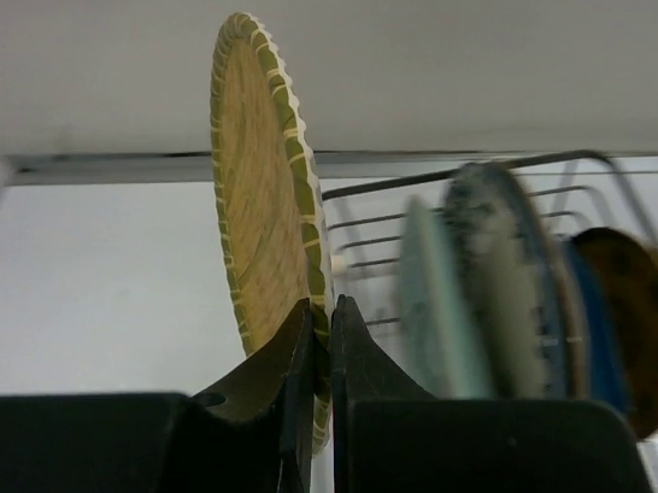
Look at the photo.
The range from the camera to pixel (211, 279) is fifty-one centimetres.
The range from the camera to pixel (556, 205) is forty-eight centimetres.
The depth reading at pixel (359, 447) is three centimetres.
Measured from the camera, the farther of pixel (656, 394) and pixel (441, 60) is pixel (441, 60).
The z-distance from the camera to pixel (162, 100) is fifty-six centimetres.
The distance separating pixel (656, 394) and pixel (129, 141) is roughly sixty-one centimetres.
